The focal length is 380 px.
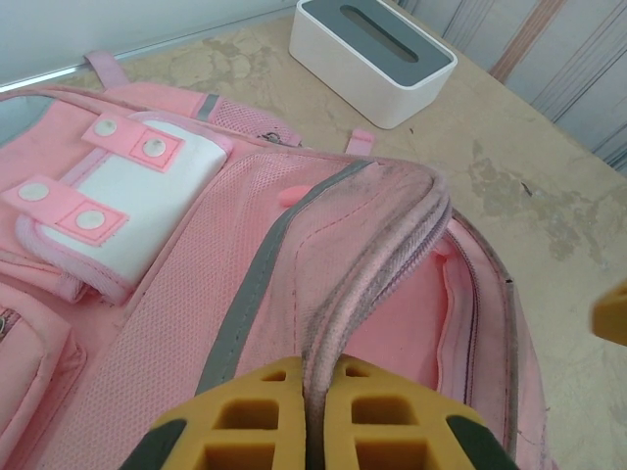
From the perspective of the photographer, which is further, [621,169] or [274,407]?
[621,169]

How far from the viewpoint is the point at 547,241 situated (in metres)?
0.42

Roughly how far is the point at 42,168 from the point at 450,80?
0.51m

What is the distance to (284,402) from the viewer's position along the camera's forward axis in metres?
0.07

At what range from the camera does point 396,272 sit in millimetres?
89

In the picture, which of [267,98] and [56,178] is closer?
[56,178]

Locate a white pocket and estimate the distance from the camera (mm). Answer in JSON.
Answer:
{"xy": [137, 186], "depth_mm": 217}

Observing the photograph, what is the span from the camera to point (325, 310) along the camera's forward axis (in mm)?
82

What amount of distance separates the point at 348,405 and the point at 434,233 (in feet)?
0.16

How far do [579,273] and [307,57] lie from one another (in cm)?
39.6

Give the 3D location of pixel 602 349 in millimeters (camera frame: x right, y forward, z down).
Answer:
(279, 360, 111)

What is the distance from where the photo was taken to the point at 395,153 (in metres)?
0.44

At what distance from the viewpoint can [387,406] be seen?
73mm

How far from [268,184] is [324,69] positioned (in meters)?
0.28

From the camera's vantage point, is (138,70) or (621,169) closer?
(138,70)

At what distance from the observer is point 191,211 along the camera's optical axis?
8.55 inches

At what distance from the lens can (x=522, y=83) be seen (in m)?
0.61

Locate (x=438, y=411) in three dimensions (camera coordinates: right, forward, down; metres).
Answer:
(0.022, 0.065, 0.031)
